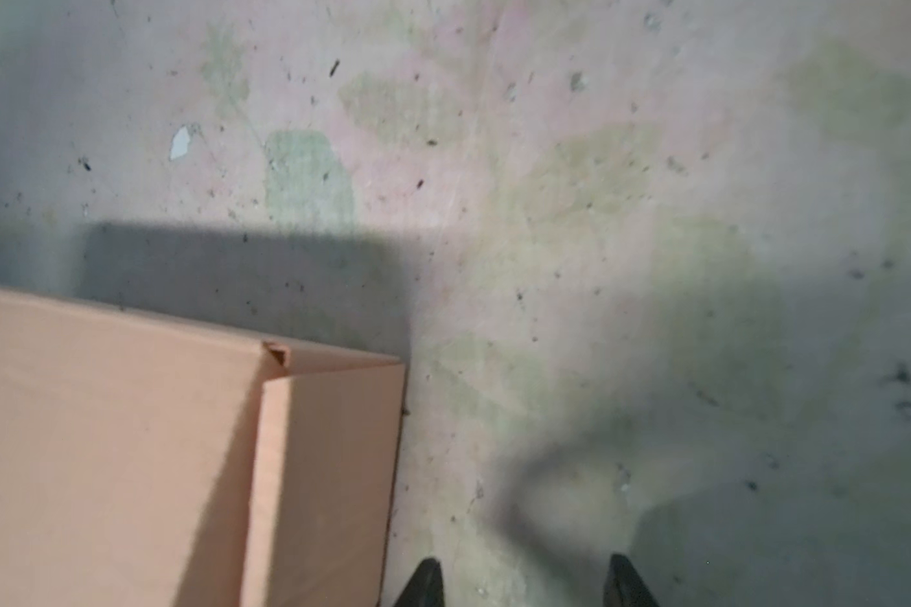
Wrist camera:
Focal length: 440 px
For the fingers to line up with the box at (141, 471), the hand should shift 3.0 in left.
